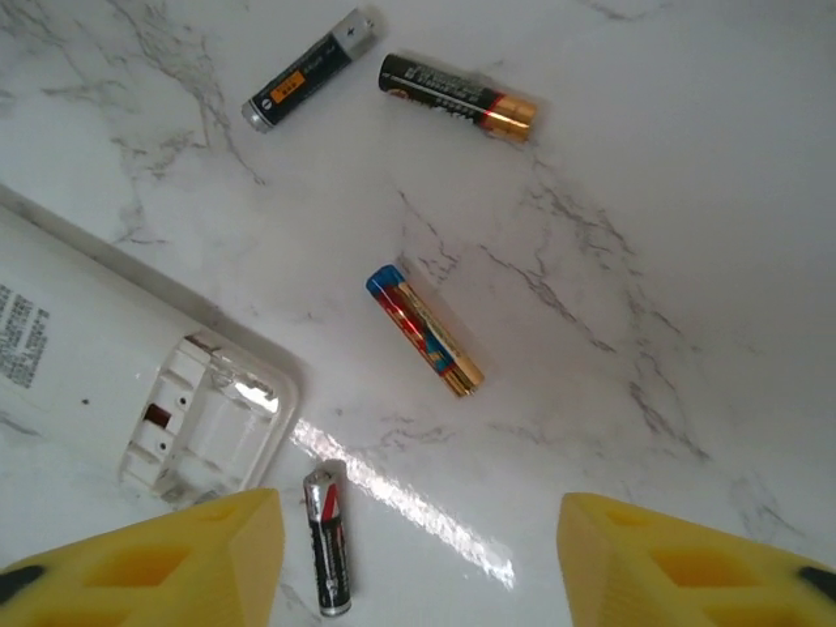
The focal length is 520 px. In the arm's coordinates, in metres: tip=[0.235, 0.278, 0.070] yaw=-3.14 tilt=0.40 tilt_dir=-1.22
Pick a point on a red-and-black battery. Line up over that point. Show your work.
Red-and-black battery: pixel (320, 483)
Spot straight below the gripper: (451, 429)
Gap right in the image ≈ -0.038 m
Gap up in the image ≈ -0.016 m
Image right, in the arm's axes = (cos(yaw), sin(yaw)) = (cos(-3.14), sin(-3.14)) = (-1.000, -0.002)
Image up, in the arm's axes = (-sin(yaw), cos(yaw)) = (0.002, -1.000)
Move = gap right × image right + gap up × image up = -0.038 × (-1.000, -0.002) + (-0.016) × (0.002, -1.000) = (0.038, 0.016) m
New position = tip + move = (0.235, 0.278) + (0.038, 0.016) = (0.273, 0.294) m
Length of the move = √(0.038² + 0.016²) = 0.041 m
Lined up to begin with (within 0.02 m)? 0.041 ≥ 0.02, so no
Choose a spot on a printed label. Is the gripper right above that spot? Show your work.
Printed label: pixel (24, 338)
Spot straight below the gripper: (451, 429)
Gap right in the image ≈ -0.125 m
Gap up in the image ≈ 0.026 m
Image right, in the arm's axes = (cos(yaw), sin(yaw)) = (cos(-3.14), sin(-3.14)) = (-1.000, -0.002)
Image up, in the arm's axes = (-sin(yaw), cos(yaw)) = (0.002, -1.000)
Move = gap right × image right + gap up × image up = -0.125 × (-1.000, -0.002) + 0.026 × (0.002, -1.000) = (0.125, -0.026) m
New position = tip + move = (0.235, 0.278) + (0.125, -0.026) = (0.360, 0.252) m
Length of the move = √(0.125² + (-0.026)²) = 0.128 m
Lined up (within 0.02 m)? 0.128 ≥ 0.02, so no
